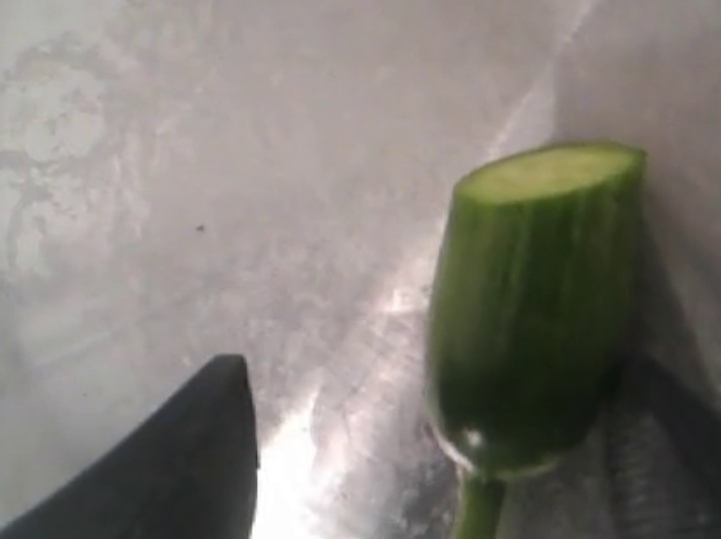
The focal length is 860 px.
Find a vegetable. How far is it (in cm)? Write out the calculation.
Position in the image: (536, 266)
Endpoints: (427, 384), (598, 406)
Apparent size = √((598 − 427)² + (406 − 384)²) = 172 px
Real size ≈ 2.2 cm
Depth = focal length × real size / apparent size = 860 × 2.2 / 172 = 11.0 cm
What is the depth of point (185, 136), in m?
0.148
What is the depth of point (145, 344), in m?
0.145
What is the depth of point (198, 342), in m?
0.142
